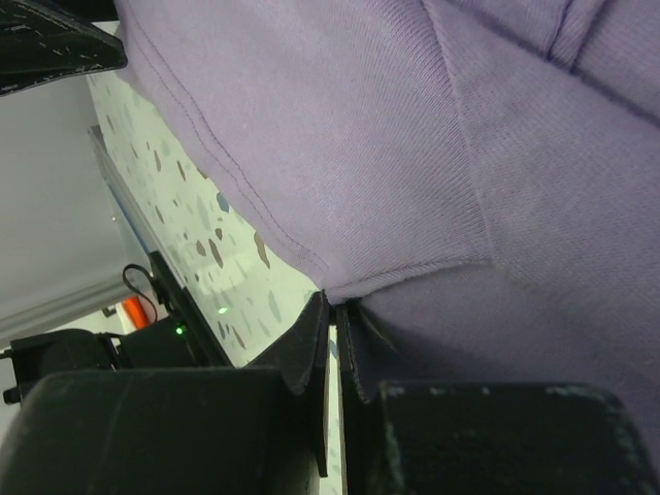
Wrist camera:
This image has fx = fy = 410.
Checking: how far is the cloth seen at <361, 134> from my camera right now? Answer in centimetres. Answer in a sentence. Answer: From where the picture was taken, the cloth seen at <361, 134> is about 9.2 cm away.
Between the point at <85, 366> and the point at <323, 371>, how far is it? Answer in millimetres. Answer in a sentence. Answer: Measured point to point, the point at <323, 371> and the point at <85, 366> are 323 mm apart.
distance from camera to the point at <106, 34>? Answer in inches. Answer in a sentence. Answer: In camera coordinates, the point at <106, 34> has a depth of 7.1 in.
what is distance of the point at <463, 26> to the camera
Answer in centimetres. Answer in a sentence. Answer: Measured from the camera, the point at <463, 26> is 6.3 cm away.
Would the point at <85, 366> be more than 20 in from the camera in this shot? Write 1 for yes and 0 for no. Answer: 0
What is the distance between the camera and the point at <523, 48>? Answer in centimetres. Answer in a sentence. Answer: Looking through the camera, the point at <523, 48> is about 6.3 cm away.
